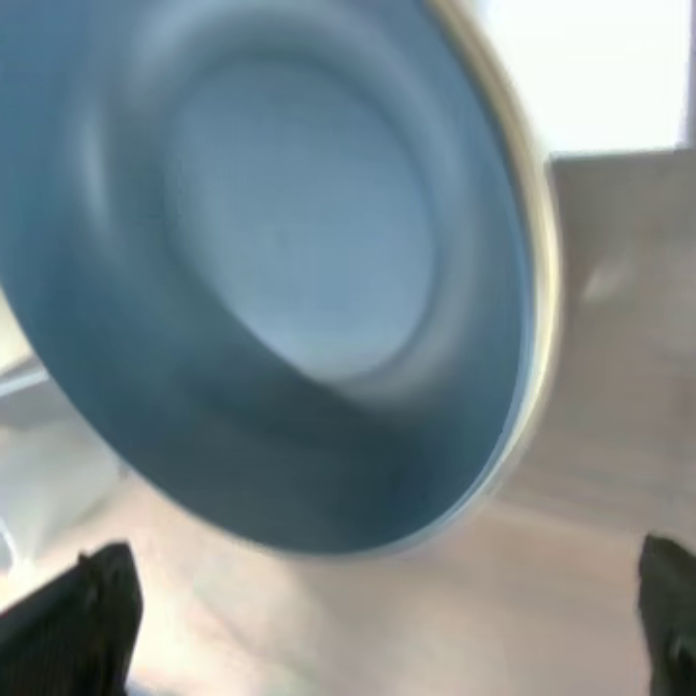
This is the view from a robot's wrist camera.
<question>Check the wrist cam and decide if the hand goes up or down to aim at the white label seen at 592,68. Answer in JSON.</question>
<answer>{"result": "up"}</answer>
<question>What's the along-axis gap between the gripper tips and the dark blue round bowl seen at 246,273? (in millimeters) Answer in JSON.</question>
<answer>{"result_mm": 164}</answer>
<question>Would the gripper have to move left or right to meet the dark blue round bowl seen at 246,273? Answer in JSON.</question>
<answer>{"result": "left"}</answer>
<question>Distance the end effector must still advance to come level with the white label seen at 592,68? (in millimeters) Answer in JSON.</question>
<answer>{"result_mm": 119}</answer>
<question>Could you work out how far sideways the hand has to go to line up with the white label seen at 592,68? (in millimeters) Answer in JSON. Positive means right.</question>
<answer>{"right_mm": 60}</answer>
